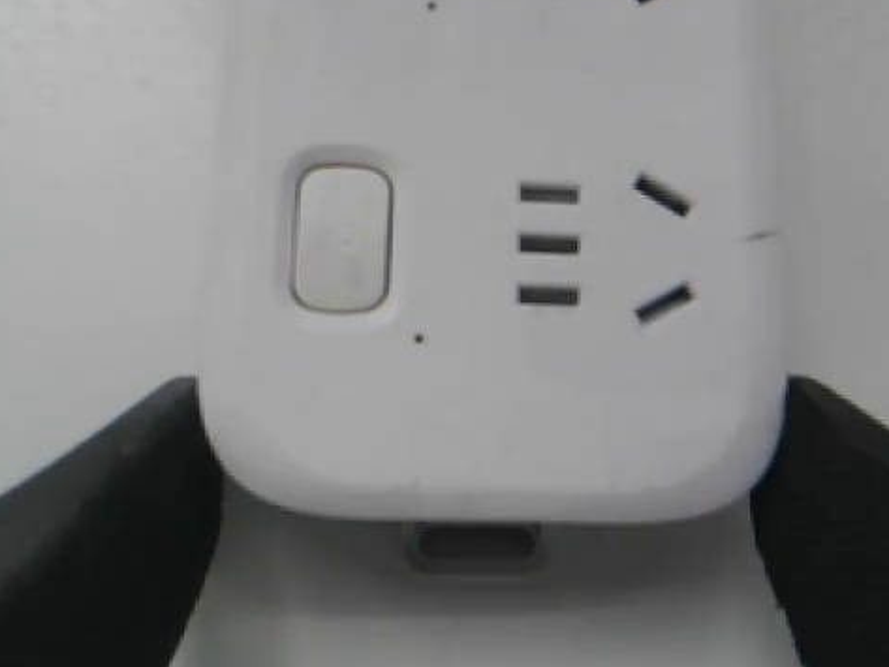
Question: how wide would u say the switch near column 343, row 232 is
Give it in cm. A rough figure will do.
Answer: approx. 1 centimeter

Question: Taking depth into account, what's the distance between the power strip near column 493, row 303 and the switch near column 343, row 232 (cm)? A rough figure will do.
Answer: approx. 2 centimeters

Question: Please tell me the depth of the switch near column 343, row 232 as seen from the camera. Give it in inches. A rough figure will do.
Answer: approx. 4 inches

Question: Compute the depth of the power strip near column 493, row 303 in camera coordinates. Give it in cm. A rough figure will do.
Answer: approx. 11 centimeters

